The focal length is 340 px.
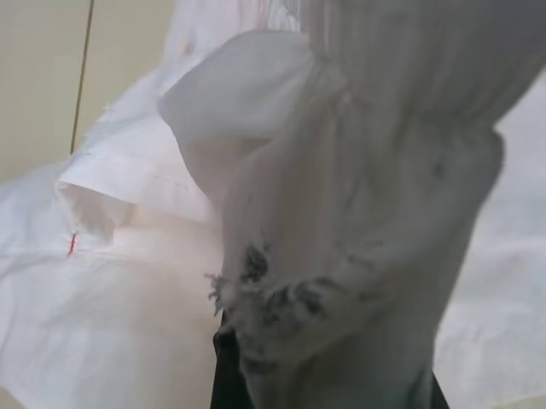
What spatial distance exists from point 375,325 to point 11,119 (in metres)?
0.341

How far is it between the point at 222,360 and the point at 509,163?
0.160m

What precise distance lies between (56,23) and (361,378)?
1.235 feet

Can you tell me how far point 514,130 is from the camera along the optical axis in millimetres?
159

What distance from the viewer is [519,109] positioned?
15.8 cm

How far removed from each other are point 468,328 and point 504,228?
49mm

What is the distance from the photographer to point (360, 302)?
0.098m

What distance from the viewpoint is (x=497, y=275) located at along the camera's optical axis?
0.499ft

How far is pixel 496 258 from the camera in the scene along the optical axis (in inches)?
6.02

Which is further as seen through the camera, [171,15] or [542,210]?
[171,15]

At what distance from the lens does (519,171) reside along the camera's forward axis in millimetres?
157

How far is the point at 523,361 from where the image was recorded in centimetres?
15.4

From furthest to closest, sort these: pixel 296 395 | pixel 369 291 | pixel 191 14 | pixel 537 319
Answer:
1. pixel 191 14
2. pixel 537 319
3. pixel 369 291
4. pixel 296 395

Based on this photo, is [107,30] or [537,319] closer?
[537,319]

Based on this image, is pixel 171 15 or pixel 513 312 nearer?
pixel 513 312

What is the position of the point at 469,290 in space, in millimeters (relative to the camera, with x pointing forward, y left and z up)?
(152, -90, -39)

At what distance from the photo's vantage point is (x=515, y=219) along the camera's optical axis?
0.509 ft

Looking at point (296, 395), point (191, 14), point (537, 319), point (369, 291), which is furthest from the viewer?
point (191, 14)

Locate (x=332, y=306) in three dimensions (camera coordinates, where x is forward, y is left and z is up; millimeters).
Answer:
(91, -16, -28)

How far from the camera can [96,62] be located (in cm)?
27.8

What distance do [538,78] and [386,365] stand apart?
0.158m

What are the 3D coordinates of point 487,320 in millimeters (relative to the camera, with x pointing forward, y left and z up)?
(150, -98, -53)
